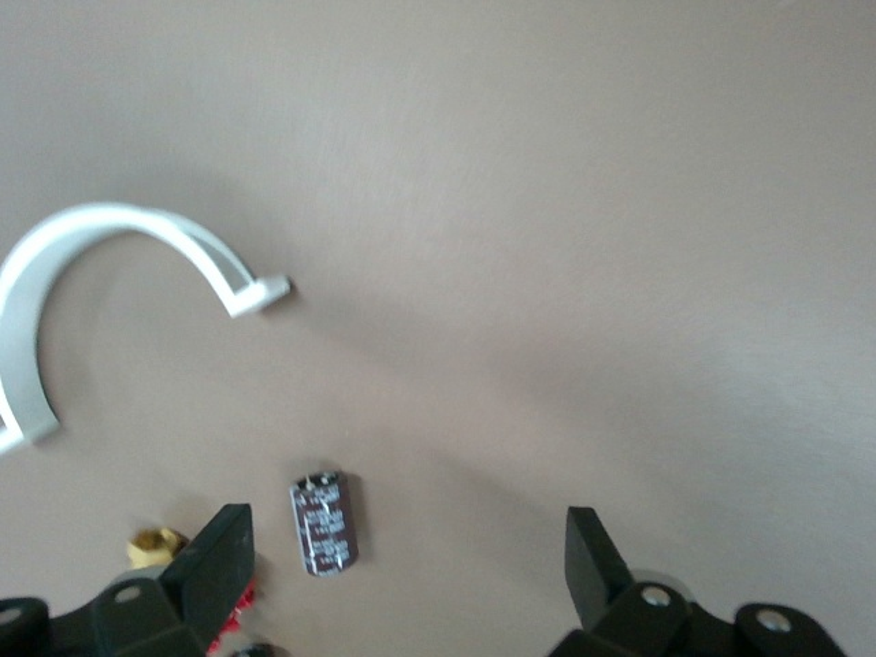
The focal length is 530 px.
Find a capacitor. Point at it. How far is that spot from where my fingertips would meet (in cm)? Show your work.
Where the fingertips would meet: at (409, 534), depth ≈ 16.4 cm
Capacitor: at (323, 524), depth ≈ 27.7 cm
Ahead = object depth − fingertip depth = 27.7 − 16.4 = 11.3 cm
Right of the fingertips ≈ -5.2 cm
Down from the fingertips ≈ 3.8 cm
Straight-line distance = √(ahead² + right² + down²) = √(11.3² + (-5.2)² + 3.8²) = 13.0 cm
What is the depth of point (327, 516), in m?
0.28
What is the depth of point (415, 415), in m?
0.29
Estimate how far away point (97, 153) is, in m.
0.30
